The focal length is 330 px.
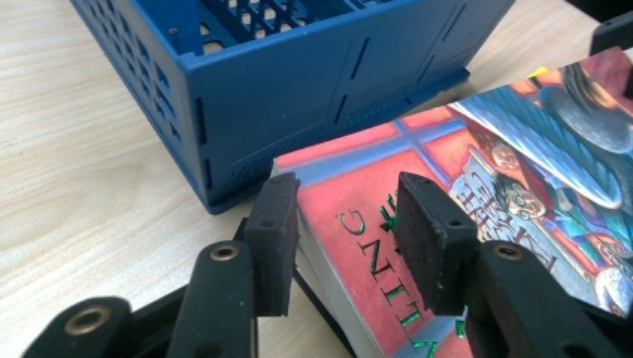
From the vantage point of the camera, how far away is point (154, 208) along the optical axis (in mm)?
170

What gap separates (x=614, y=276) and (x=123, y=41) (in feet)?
0.736

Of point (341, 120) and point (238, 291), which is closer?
point (238, 291)

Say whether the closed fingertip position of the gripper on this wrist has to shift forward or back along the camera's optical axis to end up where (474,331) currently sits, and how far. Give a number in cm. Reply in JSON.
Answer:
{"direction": "back", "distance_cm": 4.8}

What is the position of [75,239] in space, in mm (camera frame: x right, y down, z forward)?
(-116, 29, 154)

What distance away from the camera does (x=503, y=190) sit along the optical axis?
0.399ft

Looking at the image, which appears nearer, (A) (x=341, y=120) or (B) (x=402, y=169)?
(B) (x=402, y=169)

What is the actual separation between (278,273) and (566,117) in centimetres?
17.9

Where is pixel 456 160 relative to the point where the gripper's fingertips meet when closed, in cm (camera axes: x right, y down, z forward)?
(4.4, -1.5, 1.0)

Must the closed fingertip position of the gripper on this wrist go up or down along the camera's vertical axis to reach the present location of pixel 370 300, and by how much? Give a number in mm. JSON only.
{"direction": "down", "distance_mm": 25}

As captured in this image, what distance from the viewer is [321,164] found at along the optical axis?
0.348 feet

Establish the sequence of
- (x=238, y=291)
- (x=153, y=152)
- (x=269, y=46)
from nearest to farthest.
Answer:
(x=238, y=291) → (x=269, y=46) → (x=153, y=152)

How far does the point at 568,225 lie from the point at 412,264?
0.076 meters

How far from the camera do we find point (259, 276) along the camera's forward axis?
73 millimetres

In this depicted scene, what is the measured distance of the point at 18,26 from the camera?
214 millimetres

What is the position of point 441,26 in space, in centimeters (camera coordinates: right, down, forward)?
(7.3, -9.0, 18.8)

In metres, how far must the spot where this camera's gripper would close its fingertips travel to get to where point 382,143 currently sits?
0.025

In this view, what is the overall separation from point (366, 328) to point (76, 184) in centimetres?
16.6

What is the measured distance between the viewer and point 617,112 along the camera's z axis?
0.599 ft

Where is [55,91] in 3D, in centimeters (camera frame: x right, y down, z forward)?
(-15.7, -5.3, 19.3)

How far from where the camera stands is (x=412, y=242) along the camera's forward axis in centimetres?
8.5

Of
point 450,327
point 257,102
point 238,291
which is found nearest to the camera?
point 238,291

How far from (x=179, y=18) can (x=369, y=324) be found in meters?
0.163

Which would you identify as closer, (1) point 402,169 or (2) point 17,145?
(1) point 402,169

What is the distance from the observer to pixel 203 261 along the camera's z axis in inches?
2.60

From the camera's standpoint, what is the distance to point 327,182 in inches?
3.96

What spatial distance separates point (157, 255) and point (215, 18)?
187mm
